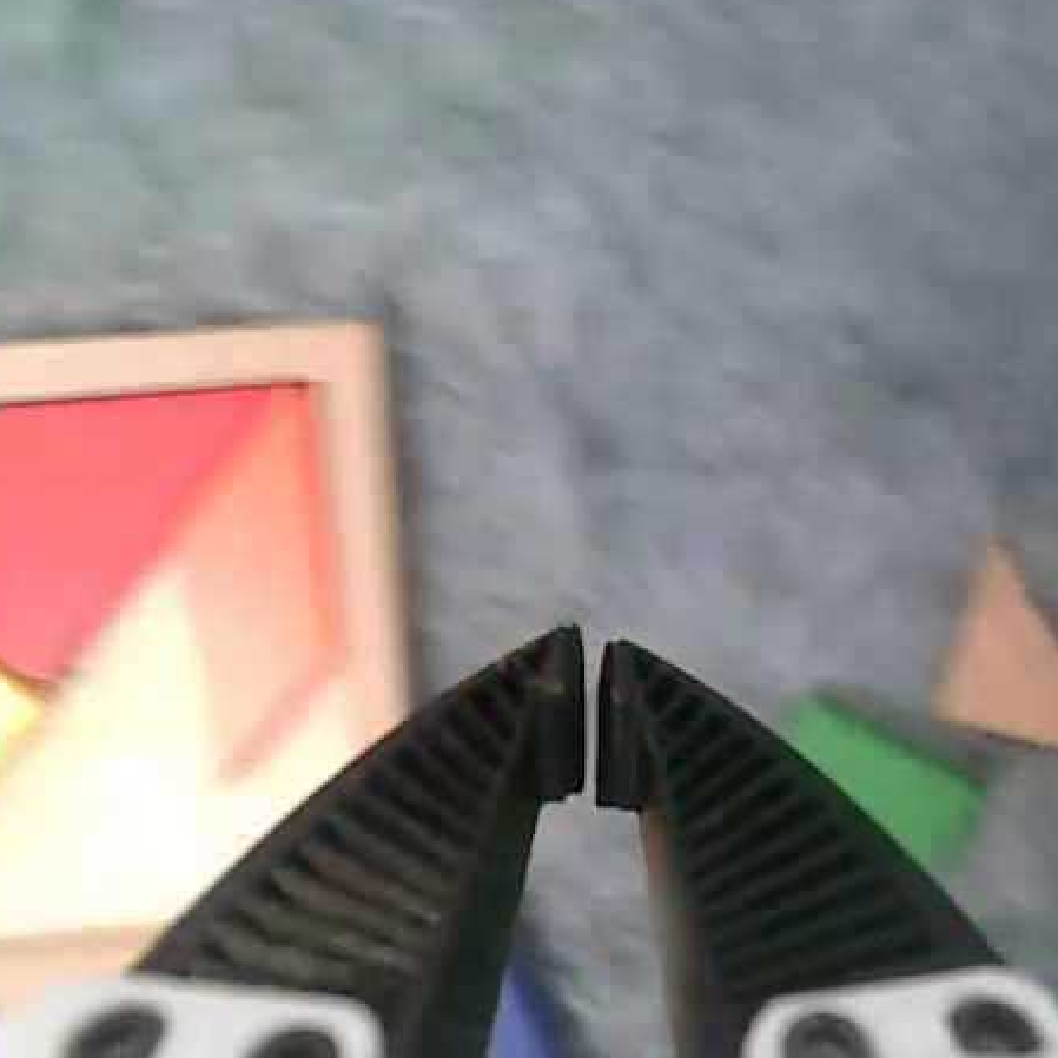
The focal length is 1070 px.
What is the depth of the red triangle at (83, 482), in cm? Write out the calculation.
Real span ≈ 3.9 cm
Opposite edges: (78, 399), (94, 624)
Span in pixels = sqrt((94 - 78)^2 + (624 - 399)^2) = 226 px
Depth = focal length * real span / span in pixels = 1070 * 3.9 / 226 = 18.5 cm
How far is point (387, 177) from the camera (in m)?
0.19
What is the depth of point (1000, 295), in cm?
19.6
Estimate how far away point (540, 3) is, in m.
0.19
